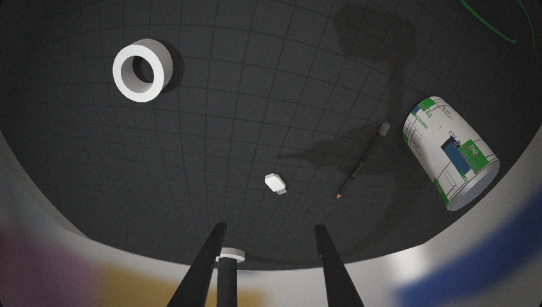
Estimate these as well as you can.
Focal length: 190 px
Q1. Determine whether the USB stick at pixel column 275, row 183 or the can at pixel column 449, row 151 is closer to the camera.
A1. The can, by the look of it.

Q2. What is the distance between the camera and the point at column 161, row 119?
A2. Somewhere near 164mm.

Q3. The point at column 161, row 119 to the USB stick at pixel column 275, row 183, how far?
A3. Roughly 149mm.

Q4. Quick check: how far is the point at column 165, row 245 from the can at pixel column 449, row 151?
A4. Estimated: 596mm.

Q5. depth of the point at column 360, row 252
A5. It's roughly 599mm from the lens.

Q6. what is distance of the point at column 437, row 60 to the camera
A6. About 128mm from the camera.

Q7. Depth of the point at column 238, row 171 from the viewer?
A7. Maybe 224mm.

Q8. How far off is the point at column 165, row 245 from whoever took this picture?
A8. Roughly 426mm from the viewpoint.

